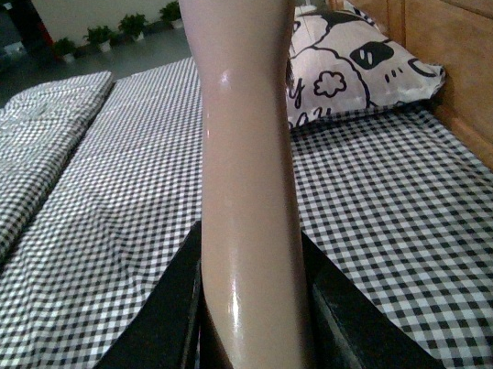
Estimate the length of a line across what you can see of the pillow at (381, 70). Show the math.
Actual size: about 30.4 cm
Edges: (292, 69), (444, 72)
Size in the image = sqrt((444 - 292)^2 + (72 - 69)^2) = 152 px
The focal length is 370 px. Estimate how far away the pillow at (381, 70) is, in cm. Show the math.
Depth = focal length * actual size / size in the image = 370 * 30.4 / 152 = 74.0 cm
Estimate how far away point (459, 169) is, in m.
0.64
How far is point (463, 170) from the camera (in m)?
0.63
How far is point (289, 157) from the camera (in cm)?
9.1
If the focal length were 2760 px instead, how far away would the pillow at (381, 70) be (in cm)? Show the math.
Depth = focal length * actual size / size in the image = 2760 * 30.4 / 152 = 552.0 cm
